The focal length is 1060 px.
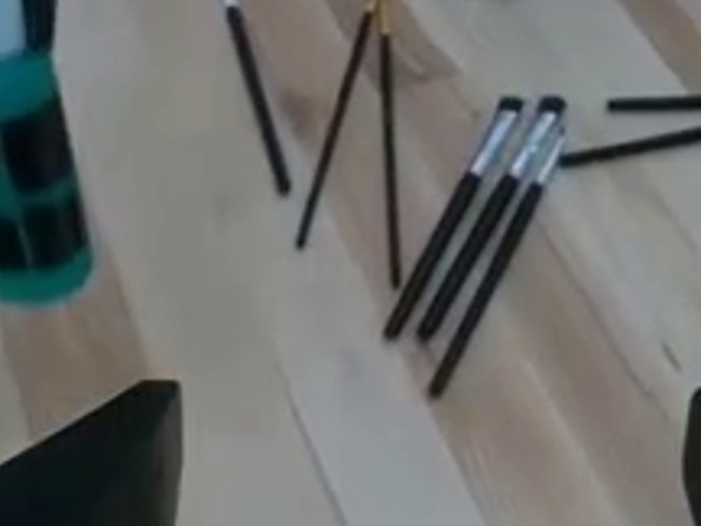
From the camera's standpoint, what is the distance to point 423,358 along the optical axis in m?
0.393

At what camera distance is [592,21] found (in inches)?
19.56

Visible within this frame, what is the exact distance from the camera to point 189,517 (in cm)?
35.4

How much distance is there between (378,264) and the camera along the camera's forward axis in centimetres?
41.5

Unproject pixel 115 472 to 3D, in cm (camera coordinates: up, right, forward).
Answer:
(-1.7, -1.9, 8.4)

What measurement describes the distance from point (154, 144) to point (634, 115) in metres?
0.209

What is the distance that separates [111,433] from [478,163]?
35.8cm

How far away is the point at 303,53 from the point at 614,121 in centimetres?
14.1

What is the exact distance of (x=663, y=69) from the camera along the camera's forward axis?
48.2cm

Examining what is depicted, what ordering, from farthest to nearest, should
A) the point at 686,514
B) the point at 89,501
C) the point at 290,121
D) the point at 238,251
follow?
the point at 290,121 → the point at 238,251 → the point at 686,514 → the point at 89,501

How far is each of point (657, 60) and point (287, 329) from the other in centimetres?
22.0

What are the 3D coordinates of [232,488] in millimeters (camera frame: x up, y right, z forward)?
(-77, -40, 361)

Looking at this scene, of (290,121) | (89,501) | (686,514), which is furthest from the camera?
(290,121)

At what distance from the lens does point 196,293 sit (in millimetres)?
403

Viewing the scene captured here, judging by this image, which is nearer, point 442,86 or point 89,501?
point 89,501

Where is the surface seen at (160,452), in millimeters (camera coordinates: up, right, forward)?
(-17, -17, 96)

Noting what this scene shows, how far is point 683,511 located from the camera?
1.202ft

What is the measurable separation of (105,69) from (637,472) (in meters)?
0.277

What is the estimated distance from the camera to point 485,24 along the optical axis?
49.2cm

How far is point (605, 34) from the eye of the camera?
19.37 inches

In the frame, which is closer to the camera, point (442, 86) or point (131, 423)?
point (131, 423)

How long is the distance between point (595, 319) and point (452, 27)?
6.36 inches
